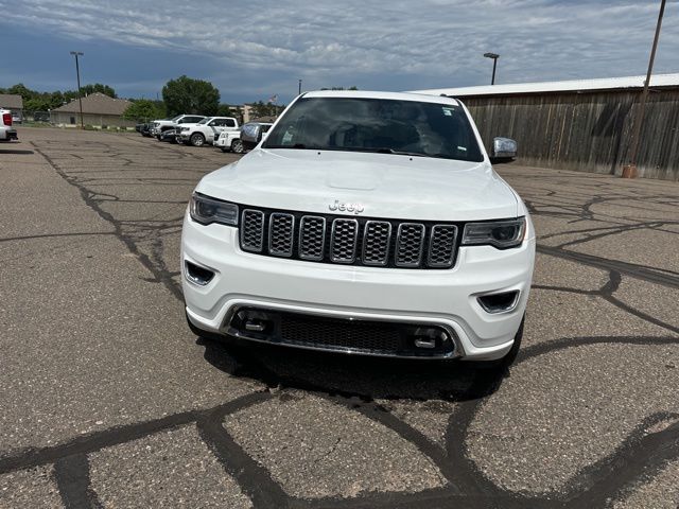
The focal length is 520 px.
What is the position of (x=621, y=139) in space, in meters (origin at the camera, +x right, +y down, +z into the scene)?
(12.20, -4.99, 22.64)

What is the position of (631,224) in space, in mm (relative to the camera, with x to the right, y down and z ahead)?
(4976, -515, 8898)

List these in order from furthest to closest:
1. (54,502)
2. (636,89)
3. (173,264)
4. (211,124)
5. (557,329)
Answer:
(211,124) → (636,89) → (173,264) → (557,329) → (54,502)

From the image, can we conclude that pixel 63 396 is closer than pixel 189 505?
No

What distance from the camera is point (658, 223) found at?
9.19m

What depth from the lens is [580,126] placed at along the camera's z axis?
24328mm

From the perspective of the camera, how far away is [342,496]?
2.18 m

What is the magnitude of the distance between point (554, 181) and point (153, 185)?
12.9m

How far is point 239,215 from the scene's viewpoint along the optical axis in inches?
106

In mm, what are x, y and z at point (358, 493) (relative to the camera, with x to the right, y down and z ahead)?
(78, 1006, 2197)

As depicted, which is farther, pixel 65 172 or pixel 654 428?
pixel 65 172

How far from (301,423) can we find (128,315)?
1.91 meters

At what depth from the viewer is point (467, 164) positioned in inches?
143

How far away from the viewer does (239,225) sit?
2.70m

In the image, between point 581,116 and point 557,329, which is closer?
point 557,329

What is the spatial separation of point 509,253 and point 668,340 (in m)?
2.12

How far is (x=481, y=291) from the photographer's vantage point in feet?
8.32

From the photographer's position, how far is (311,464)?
2.36 metres

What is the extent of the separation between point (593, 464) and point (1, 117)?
17822 mm

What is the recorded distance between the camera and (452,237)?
259 cm

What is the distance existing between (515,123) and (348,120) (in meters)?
25.9

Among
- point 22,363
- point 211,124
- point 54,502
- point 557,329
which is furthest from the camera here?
point 211,124

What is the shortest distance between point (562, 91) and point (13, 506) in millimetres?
27020
